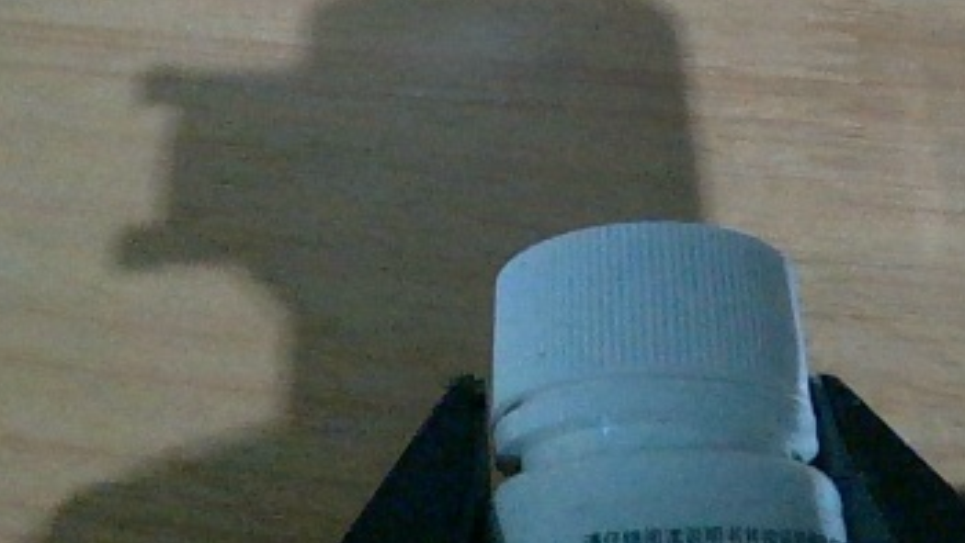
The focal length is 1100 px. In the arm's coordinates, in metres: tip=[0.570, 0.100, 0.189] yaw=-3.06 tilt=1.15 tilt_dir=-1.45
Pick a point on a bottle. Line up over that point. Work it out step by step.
Bottle: pixel (654, 414)
Spot straight below the gripper: (638, 422)
Gap right in the image: about 0.002 m
Gap up in the image: about -0.006 m
Image right, in the arm's axes = (cos(yaw), sin(yaw)) = (cos(-3.06), sin(-3.06)) = (-0.997, -0.082)
Image up, in the arm's axes = (-sin(yaw), cos(yaw)) = (0.082, -0.997)
Move = gap right * image right + gap up * image up = 0.002 * (-0.997, -0.082) + (-0.006) * (0.082, -0.997) = (-0.002, 0.006) m
Goal = tip + move = (0.570, 0.100) + (-0.002, 0.006) = (0.568, 0.106) m
Length of the move = sqrt((-0.002)^2 + 0.006^2) = 0.006 m
Already lined up (within 0.02 m)? 0.006 < 0.02, so yes
